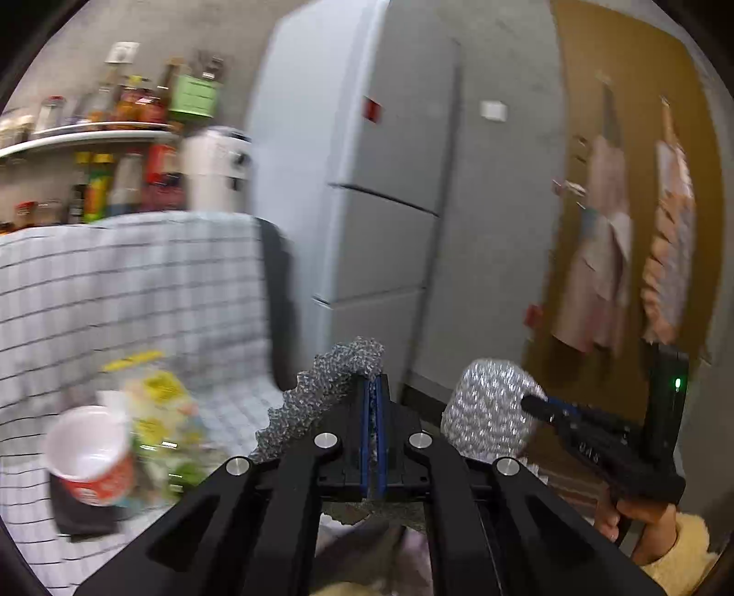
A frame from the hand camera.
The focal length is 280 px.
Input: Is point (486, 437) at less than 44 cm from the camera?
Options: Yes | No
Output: Yes
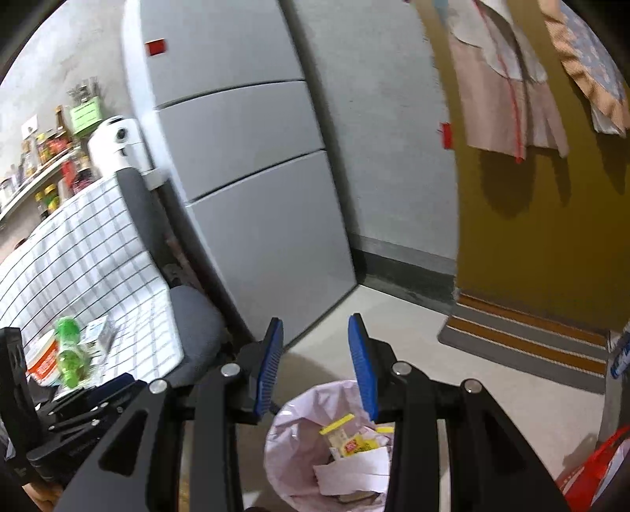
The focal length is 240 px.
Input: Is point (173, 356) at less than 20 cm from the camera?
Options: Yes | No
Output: No
